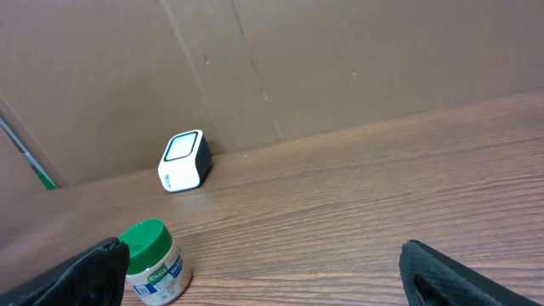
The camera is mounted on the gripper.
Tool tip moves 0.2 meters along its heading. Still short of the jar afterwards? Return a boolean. False
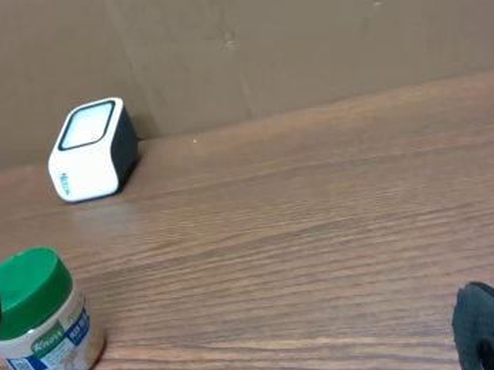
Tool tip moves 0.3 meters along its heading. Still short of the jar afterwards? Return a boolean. False
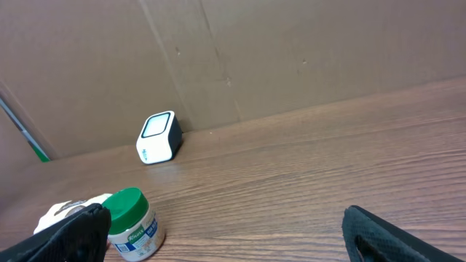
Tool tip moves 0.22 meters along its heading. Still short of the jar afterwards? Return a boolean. False
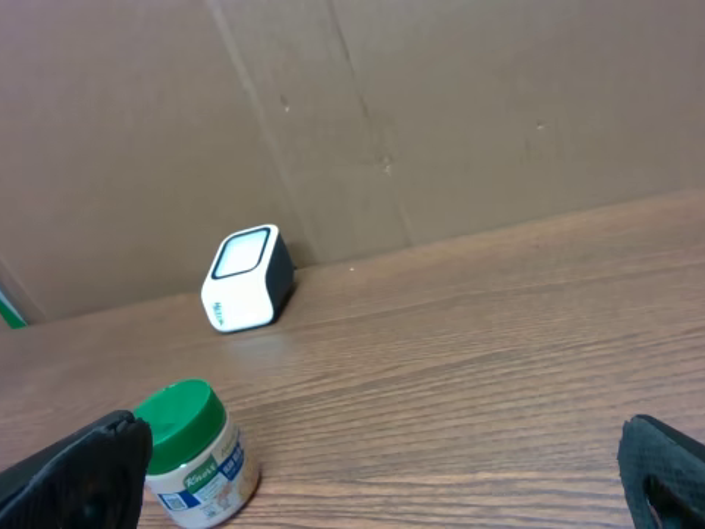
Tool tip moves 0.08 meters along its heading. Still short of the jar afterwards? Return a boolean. True
